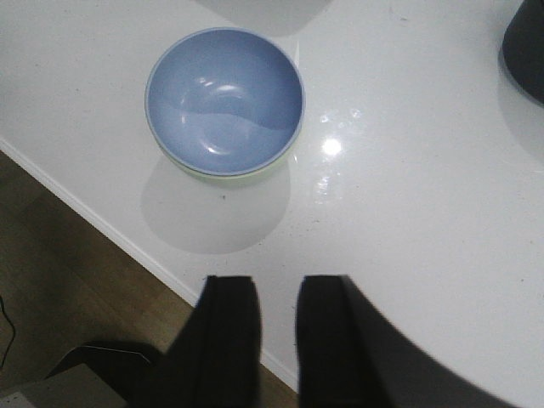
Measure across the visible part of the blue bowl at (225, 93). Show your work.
Real size ~ 13.5 cm
Edges: (145, 102), (303, 102)
Apparent size = 303 - 145 = 158 px
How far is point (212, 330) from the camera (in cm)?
9.2
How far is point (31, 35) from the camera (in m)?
0.491
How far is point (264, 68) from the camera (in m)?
0.395
